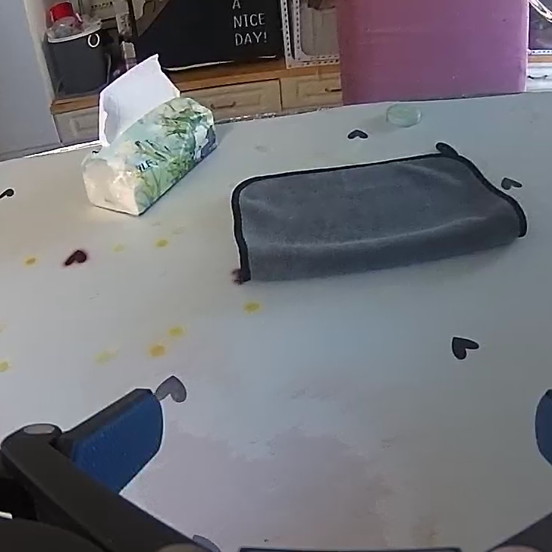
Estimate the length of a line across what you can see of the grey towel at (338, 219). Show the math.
True span ~ 29.7 cm
Opposite edges: (236, 238), (500, 190)
Span in pixels = sqrt((500 - 236)**2 + (238 - 190)**2) = 268 px
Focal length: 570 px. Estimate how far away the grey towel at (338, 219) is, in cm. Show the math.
Depth = focal length * true span / span in pixels = 570 * 29.7 / 268 = 63.2 cm
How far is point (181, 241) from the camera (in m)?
0.600
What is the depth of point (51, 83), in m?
2.113
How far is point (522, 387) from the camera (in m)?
0.449
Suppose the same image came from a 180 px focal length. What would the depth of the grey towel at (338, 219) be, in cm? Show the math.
Depth = focal length * true span / span in pixels = 180 * 29.7 / 268 = 19.9 cm
